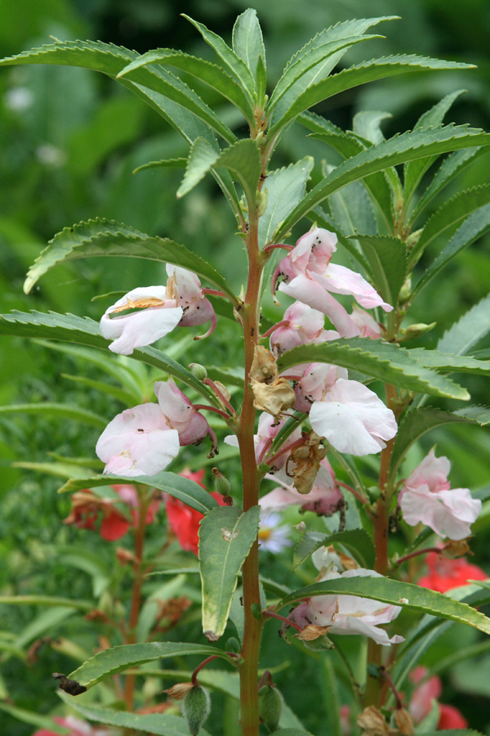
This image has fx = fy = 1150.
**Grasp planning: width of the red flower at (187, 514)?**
3.3 centimetres

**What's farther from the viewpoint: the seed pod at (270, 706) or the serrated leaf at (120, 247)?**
the seed pod

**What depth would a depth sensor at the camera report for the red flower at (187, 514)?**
48.2 centimetres

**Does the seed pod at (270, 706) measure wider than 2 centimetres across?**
no

